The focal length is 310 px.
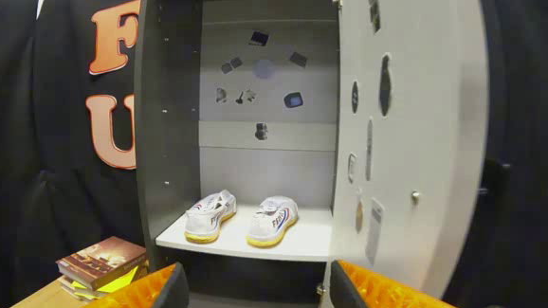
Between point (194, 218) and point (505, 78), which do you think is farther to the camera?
point (505, 78)

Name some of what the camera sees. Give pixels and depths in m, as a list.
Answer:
- cabinet shelf [300,243]: 0.534 m

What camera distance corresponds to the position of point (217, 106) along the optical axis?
751 millimetres

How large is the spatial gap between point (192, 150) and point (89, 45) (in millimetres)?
679

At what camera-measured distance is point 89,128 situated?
3.221ft

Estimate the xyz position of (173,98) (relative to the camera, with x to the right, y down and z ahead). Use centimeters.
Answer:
(-21.0, -13.1, 61.5)

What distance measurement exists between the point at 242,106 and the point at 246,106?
0.47 inches

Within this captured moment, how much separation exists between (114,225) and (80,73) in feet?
2.205

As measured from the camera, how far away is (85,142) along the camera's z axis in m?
0.995

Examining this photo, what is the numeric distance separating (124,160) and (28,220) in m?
0.531

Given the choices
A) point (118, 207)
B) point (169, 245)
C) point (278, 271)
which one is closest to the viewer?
point (169, 245)

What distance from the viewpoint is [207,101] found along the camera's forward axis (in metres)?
0.752

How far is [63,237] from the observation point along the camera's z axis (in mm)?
1051

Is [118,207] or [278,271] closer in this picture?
[278,271]

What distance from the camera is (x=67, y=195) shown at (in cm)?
102.9

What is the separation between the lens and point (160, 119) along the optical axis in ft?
1.868

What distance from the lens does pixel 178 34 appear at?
605mm

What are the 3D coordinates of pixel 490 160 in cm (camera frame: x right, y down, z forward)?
(66.5, 3.2, 78.7)
